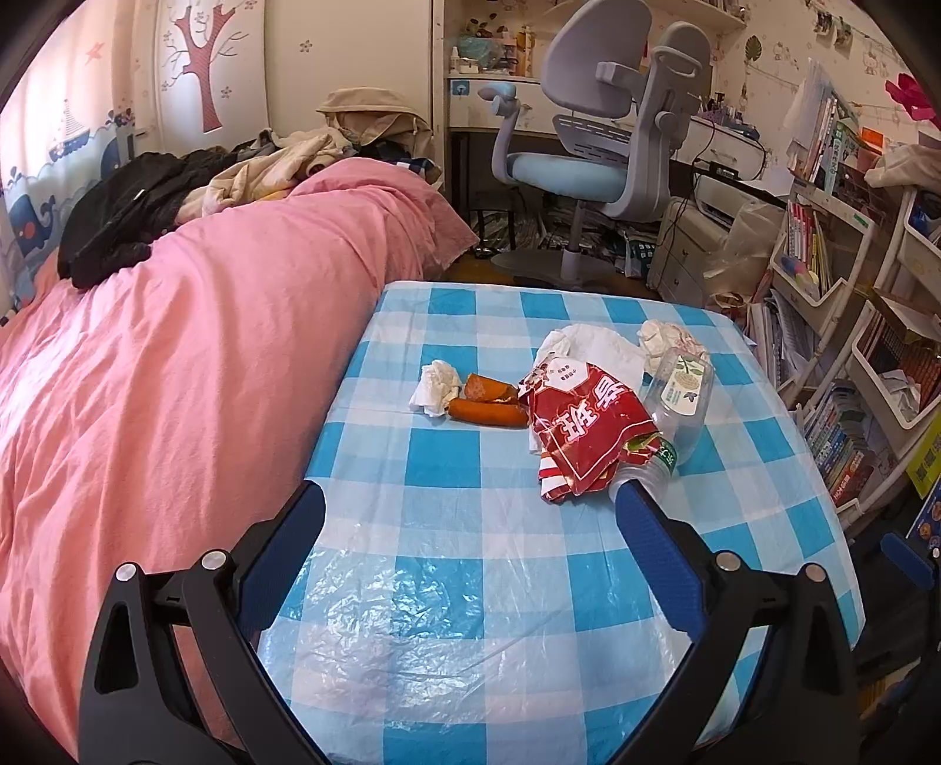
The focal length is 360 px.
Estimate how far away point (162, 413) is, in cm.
21.9
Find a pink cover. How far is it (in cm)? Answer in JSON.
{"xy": [164, 405], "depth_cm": 22.6}
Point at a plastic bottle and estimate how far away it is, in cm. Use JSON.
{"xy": [677, 396], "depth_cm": 25.0}
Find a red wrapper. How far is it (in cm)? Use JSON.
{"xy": [586, 415], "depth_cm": 26.5}
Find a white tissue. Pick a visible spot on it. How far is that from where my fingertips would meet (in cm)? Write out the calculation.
Where the fingertips would meet: at (467, 477), depth ≈ 13.1 cm
White tissue: at (439, 386), depth ≈ 30.9 cm
Forward = object depth - fingertip depth = 30.9 - 13.1 = 17.8 cm
Right of the fingertips ≈ -2.4 cm
Down from the fingertips ≈ -3.2 cm
Distance = sqrt(forward^2 + right^2 + down^2) = sqrt(17.8^2 + (-2.4)^2 + (-3.2)^2) = 18.2 cm
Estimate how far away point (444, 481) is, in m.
0.257
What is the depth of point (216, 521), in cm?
18.3
